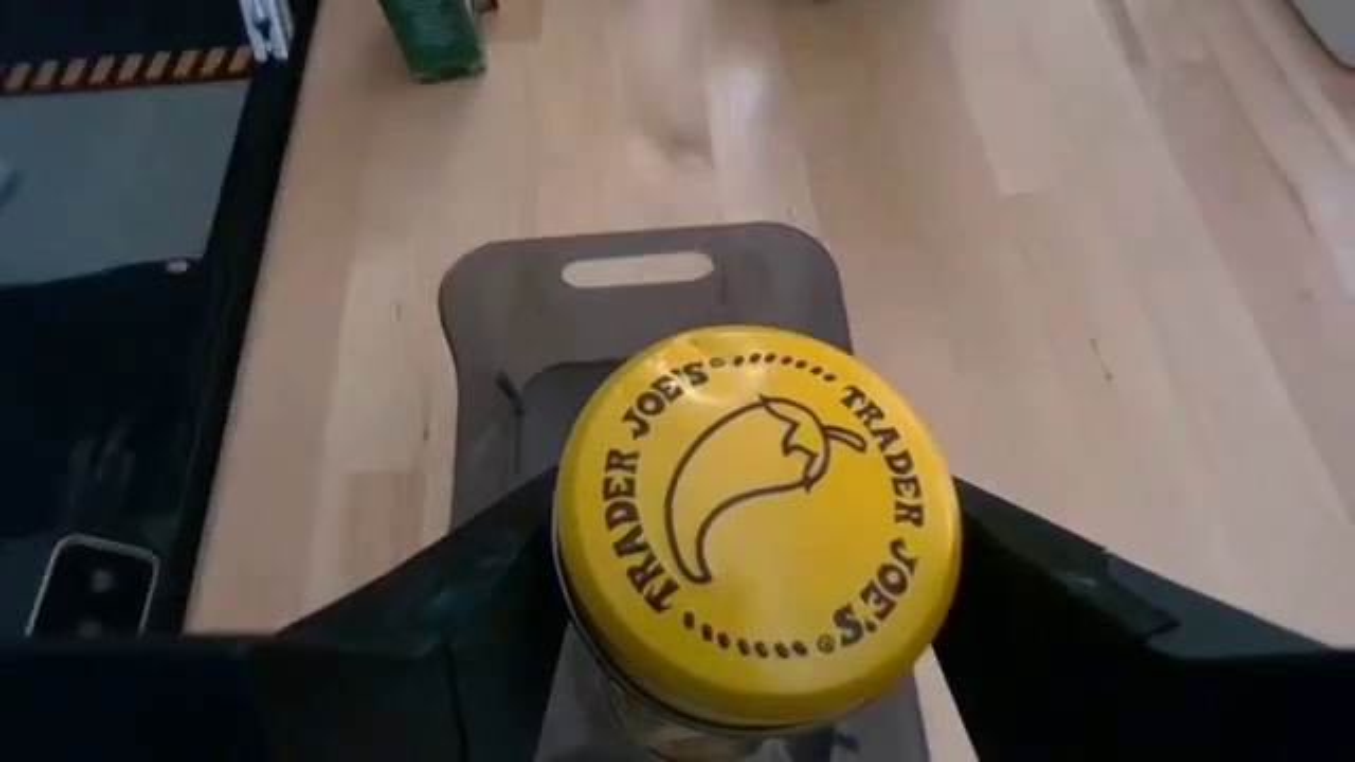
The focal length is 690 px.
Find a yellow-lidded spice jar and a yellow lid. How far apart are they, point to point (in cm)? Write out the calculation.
Yellow-lidded spice jar: at (756, 519), depth ≈ 7.6 cm
Yellow lid: at (615, 633), depth ≈ 7.2 cm
Offset across the image ≈ 1.9 cm
Depth offset = 7.6 − 7.2 = 0.4 cm
Total distance = √(offset across the image² + depth offset²) = √(1.9² + 0.4²) = 1.9 cm
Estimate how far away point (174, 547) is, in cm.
28.5
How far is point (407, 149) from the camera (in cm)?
37.5
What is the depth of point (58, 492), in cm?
29.8
